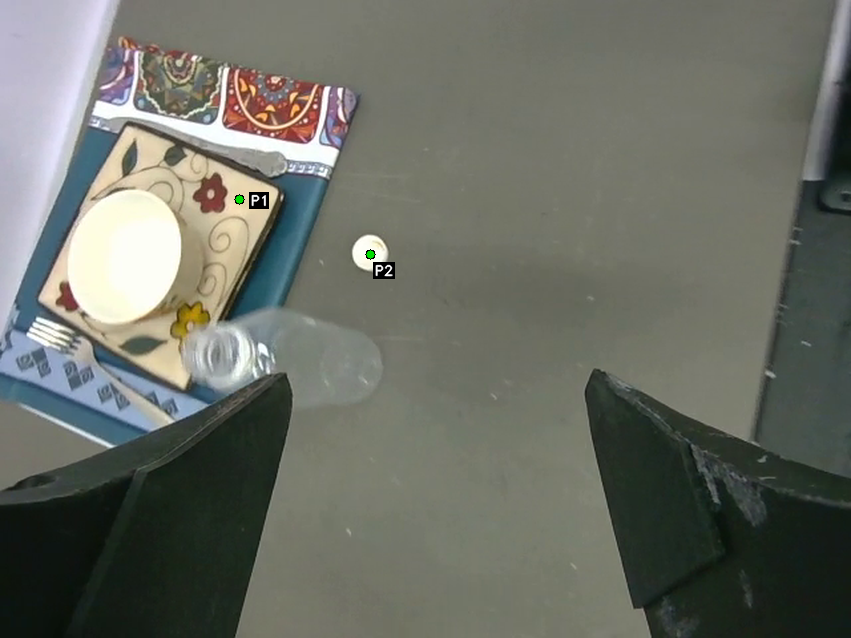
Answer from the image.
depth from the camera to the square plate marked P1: 489mm
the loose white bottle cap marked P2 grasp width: 32mm
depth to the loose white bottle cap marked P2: 465mm
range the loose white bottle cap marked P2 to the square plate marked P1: 140mm
